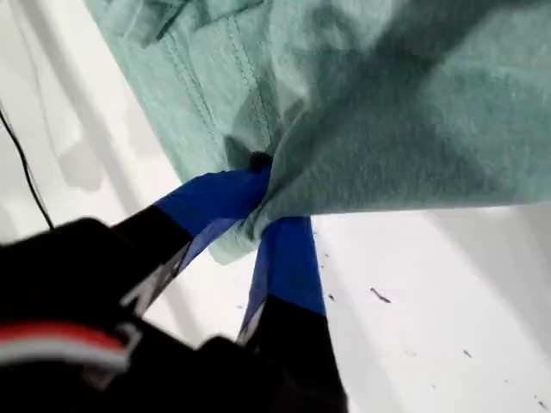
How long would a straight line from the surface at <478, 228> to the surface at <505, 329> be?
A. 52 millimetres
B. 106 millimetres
A
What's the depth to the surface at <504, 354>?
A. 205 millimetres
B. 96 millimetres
A
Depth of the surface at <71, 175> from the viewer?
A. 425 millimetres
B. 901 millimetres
A
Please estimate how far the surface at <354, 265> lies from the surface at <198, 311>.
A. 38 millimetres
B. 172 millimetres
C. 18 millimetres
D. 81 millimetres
B
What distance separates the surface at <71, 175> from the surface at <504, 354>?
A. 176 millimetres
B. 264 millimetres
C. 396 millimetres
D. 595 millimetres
C
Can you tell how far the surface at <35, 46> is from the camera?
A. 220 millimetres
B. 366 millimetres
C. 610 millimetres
B
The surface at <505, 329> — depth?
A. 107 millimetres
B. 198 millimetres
B
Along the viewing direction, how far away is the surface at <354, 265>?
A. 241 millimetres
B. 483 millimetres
A
